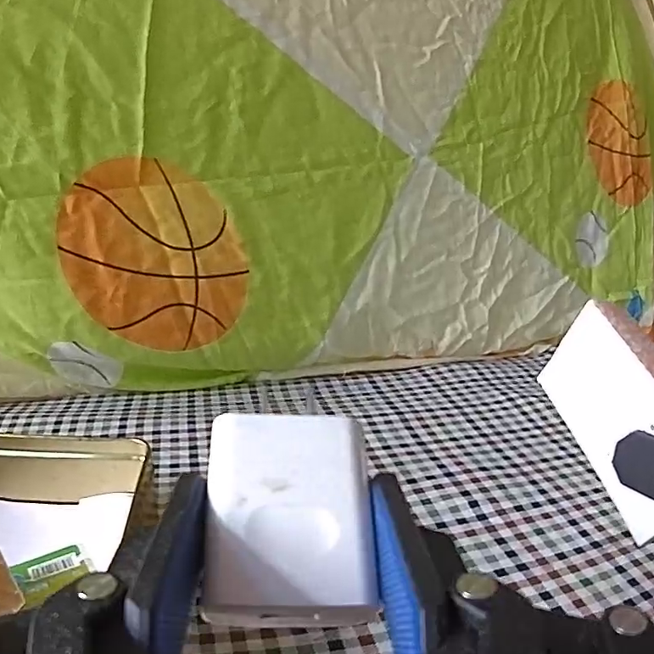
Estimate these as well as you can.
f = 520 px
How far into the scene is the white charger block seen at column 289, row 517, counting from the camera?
4 in
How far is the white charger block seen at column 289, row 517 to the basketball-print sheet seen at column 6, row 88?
15 in
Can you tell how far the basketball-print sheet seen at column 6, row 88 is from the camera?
12 in
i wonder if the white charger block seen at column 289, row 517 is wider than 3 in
nope
